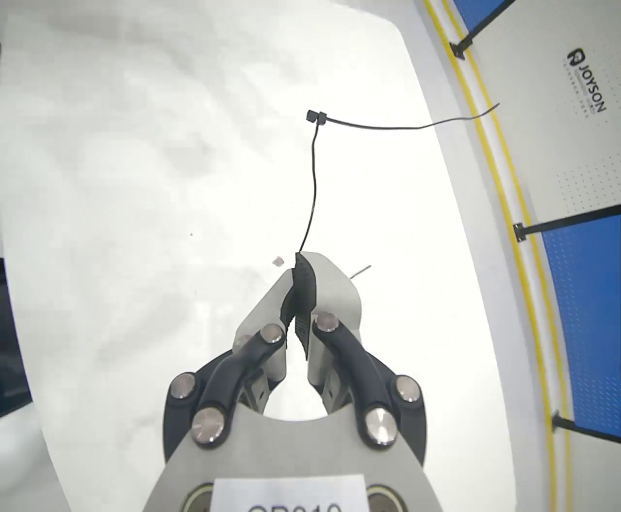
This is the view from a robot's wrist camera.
Looking at this photo, would you say the spot at pixel <80, 327> is nearer to the camera than the spot at pixel <502, 231>?

yes

Say whether the spot at pixel <89, 317> sits closer to the lens than the spot at pixel <375, 251> does.

yes

Looking at this photo, what's the depth of the spot at pixel <149, 290>? Answer in a sentence.

From the lens, the spot at pixel <149, 290> is about 220 millimeters away.

Give me the depth of the spot at pixel <119, 207>. Answer in a sentence.

The spot at pixel <119, 207> has a depth from the camera of 220 millimeters.

how about the spot at pixel <63, 351>, is it farther than 360 millimeters from the camera

no

